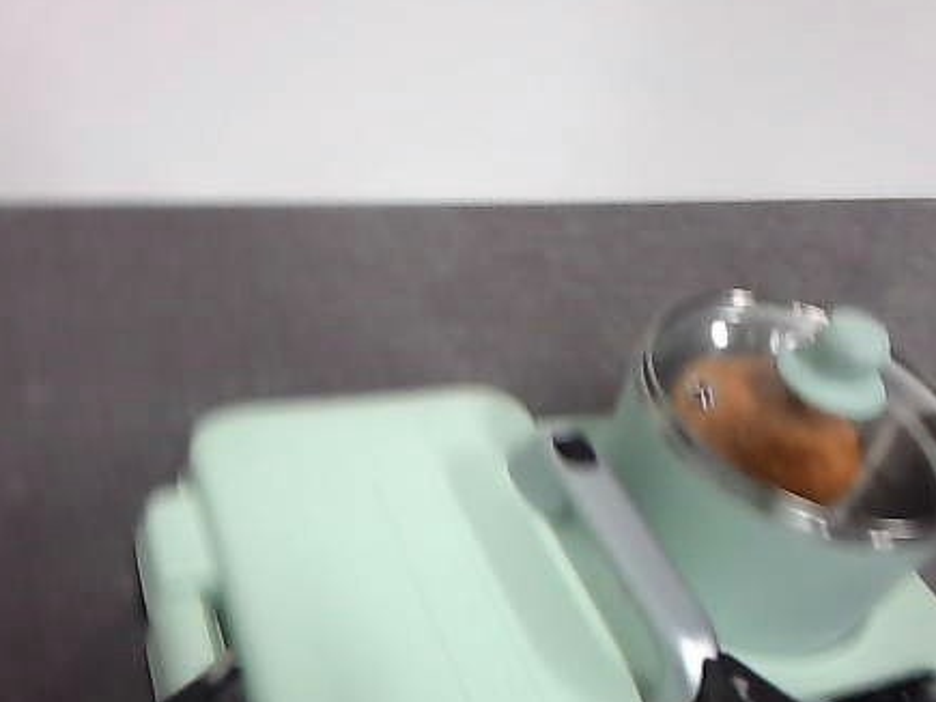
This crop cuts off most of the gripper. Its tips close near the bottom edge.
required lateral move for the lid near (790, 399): right
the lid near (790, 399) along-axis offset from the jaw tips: 11.8in
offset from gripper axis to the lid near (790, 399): right: 5.3in; down: 2.1in
